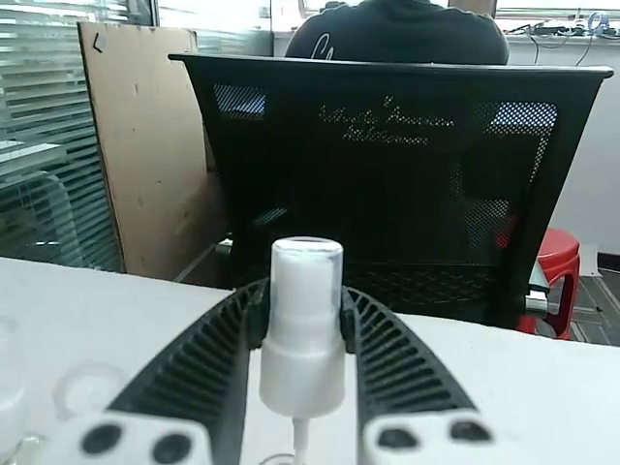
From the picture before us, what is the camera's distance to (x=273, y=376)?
0.14m

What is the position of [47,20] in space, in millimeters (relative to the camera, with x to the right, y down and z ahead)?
(-532, -415, 853)

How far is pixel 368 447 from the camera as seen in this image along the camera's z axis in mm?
75

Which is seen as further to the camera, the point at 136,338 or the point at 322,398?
the point at 136,338

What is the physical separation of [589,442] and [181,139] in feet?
4.04

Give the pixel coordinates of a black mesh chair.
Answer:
(407, 165)

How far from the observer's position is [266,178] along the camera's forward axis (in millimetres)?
603

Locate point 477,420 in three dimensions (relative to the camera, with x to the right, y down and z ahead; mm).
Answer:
(28, 33, 77)

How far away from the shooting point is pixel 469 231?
1.953 ft

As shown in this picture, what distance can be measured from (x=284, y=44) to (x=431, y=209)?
1.62 m

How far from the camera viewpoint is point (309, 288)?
0.416 feet

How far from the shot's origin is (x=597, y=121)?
5.855 ft

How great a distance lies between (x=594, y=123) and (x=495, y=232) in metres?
1.55

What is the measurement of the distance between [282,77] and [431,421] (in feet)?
1.57

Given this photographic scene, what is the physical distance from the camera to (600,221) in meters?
1.94

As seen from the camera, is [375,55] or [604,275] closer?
[375,55]

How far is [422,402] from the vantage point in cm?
8.6
